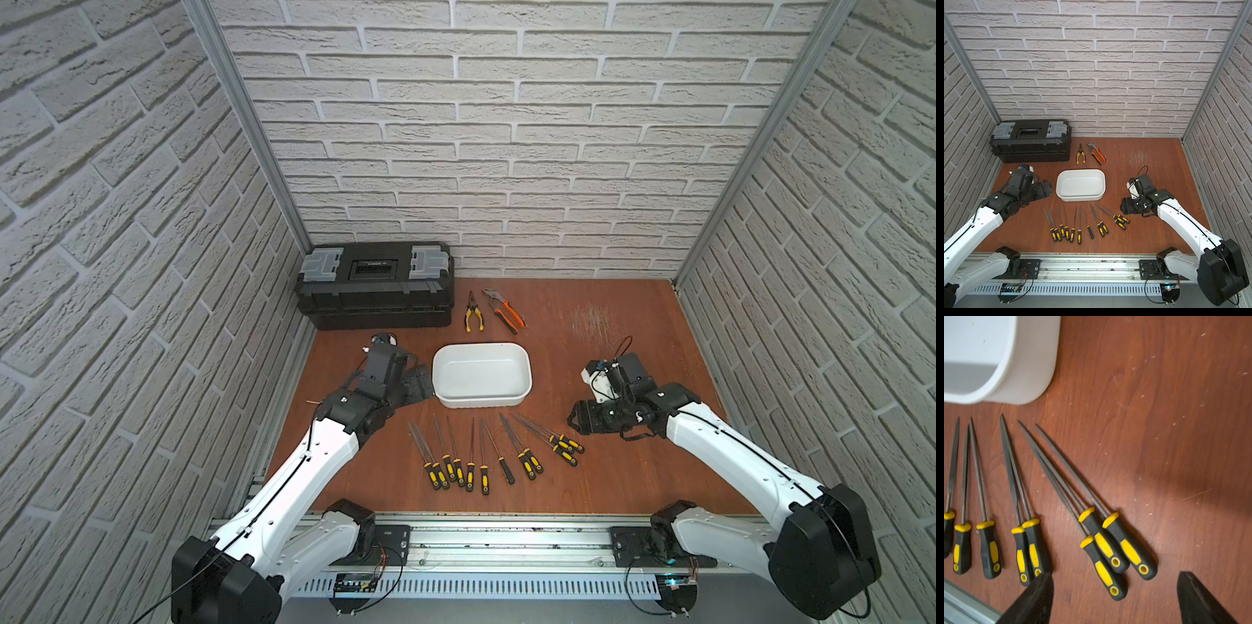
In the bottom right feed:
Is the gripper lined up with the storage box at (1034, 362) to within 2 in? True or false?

false

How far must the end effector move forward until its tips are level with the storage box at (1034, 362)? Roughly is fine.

Approx. 11 cm.

